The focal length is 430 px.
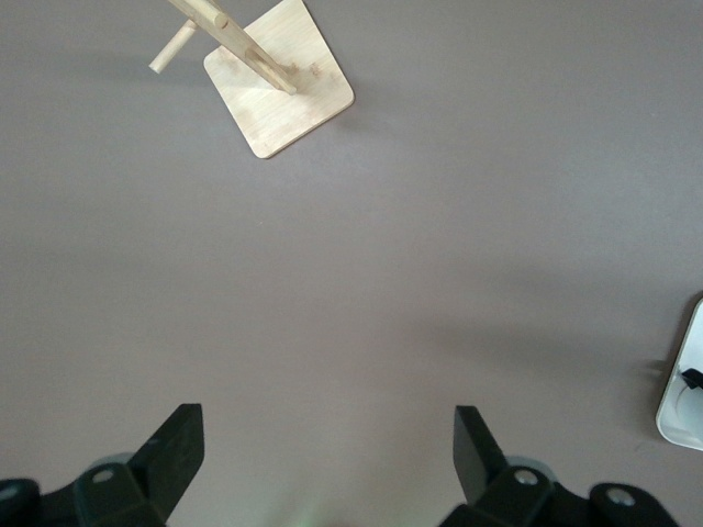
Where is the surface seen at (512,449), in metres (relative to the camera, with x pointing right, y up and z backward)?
(0.232, -0.267, -0.623)

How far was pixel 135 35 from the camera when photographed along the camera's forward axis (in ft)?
1.990

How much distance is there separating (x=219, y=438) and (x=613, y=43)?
794mm

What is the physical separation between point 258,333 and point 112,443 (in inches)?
13.24

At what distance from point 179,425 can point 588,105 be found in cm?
59.8

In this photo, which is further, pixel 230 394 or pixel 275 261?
pixel 230 394

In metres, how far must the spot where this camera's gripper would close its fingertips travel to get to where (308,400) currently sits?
0.514

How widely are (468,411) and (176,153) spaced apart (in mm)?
610

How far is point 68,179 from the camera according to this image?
65.3 cm

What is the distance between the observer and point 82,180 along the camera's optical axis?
0.650m

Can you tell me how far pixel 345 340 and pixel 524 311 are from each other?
258mm

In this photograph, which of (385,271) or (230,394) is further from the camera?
(230,394)

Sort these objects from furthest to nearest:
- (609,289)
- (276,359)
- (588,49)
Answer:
(276,359), (609,289), (588,49)

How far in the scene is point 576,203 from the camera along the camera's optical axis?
0.561 m

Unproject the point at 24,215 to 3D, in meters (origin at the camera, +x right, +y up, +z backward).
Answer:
(-0.526, 0.084, -0.672)

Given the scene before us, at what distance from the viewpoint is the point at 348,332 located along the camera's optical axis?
0.629m

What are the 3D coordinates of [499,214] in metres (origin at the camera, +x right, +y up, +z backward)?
(0.195, 0.073, -0.576)

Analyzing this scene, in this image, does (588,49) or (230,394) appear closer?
(588,49)

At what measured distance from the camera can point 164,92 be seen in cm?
61.4

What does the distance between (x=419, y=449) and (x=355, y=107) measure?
1.668 ft

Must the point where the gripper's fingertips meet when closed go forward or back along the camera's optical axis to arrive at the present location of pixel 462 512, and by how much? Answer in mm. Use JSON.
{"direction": "back", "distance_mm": 79}

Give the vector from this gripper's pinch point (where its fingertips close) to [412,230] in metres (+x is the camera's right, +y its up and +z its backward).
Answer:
(0.090, 0.116, -0.431)

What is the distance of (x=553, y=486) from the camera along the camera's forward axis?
10.2 cm

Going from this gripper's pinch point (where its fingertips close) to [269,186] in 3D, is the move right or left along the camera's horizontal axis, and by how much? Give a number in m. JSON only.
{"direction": "left", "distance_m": 0.112}

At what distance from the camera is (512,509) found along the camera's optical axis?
91mm

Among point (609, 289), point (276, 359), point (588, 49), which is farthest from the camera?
point (276, 359)

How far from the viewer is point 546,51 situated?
0.538m
